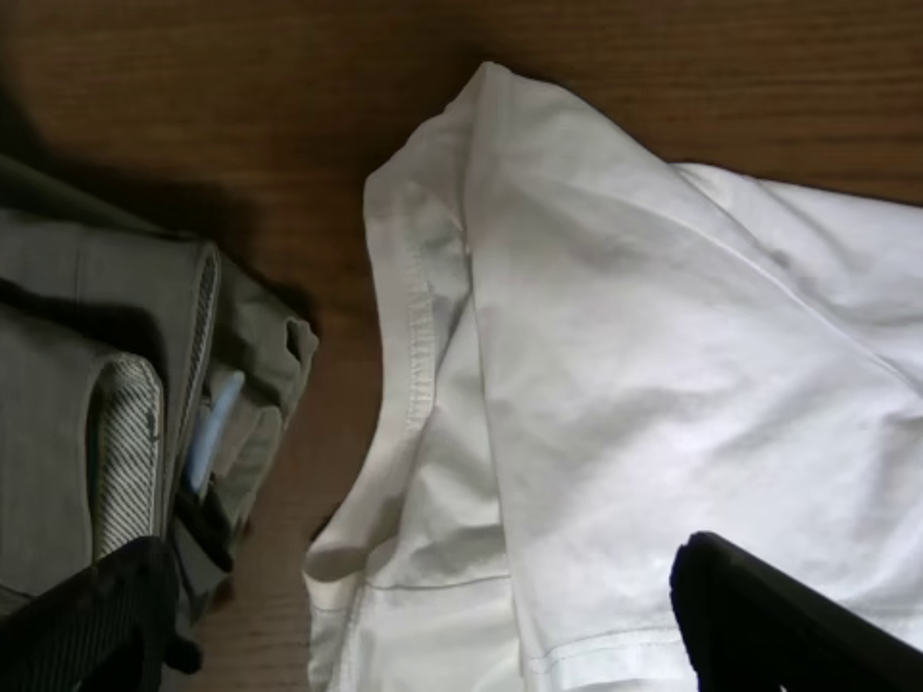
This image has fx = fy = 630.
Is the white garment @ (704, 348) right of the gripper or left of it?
right
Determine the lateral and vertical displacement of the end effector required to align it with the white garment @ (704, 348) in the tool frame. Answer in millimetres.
right: 112 millimetres, down: 39 millimetres
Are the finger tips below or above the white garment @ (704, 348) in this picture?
below
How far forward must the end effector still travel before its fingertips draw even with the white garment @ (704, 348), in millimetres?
155 millimetres
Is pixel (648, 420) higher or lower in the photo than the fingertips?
higher
